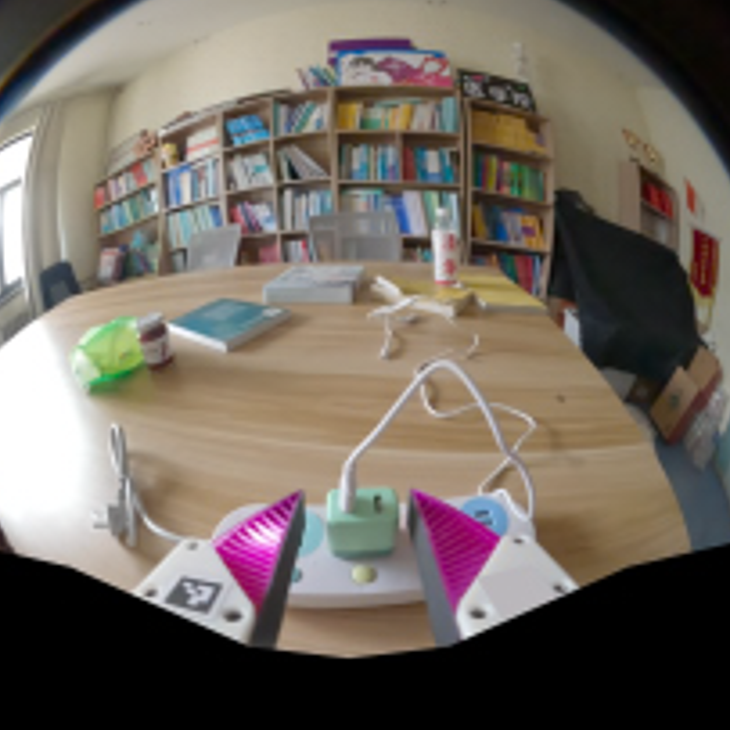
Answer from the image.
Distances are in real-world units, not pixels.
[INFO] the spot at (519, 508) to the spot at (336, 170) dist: 2.09 metres
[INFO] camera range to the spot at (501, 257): 1.95 metres
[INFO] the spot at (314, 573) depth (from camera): 0.17 metres
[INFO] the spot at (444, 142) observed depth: 1.66 metres
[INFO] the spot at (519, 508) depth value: 0.21 metres
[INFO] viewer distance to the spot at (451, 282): 0.76 metres
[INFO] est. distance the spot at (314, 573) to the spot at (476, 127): 2.31 metres
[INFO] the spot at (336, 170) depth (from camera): 1.75 metres
